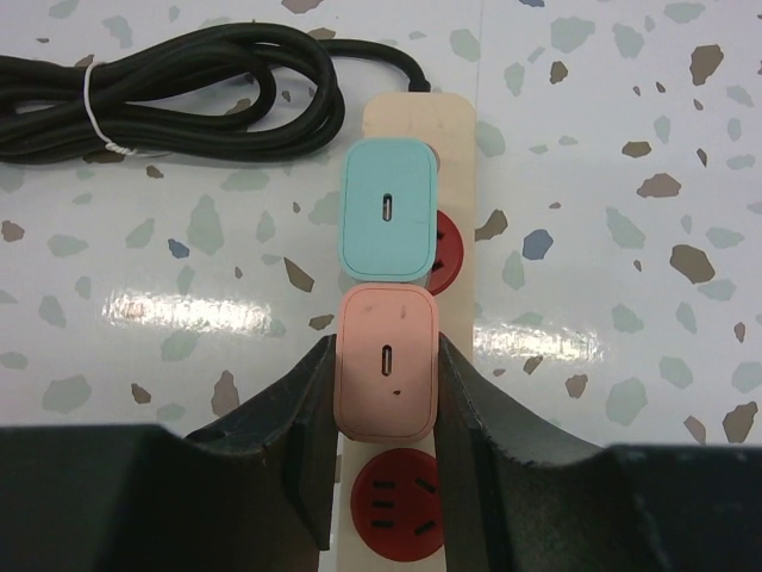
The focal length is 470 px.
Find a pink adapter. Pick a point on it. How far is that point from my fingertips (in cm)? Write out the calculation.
Where the fingertips would meet: at (385, 349), depth ≈ 14.9 cm
Pink adapter: at (387, 344), depth ≈ 12.7 cm
Forward = object depth − fingertip depth = 12.7 − 14.9 = -2.2 cm
Right of the fingertips ≈ 0.1 cm
Down from the fingertips ≈ -0.4 cm
Total distance = √(forward² + right² + down²) = √((-2.2)² + 0.1² + (-0.4)²) = 2.2 cm
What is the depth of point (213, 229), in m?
0.20
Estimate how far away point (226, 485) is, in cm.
5.1
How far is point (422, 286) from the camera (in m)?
0.14
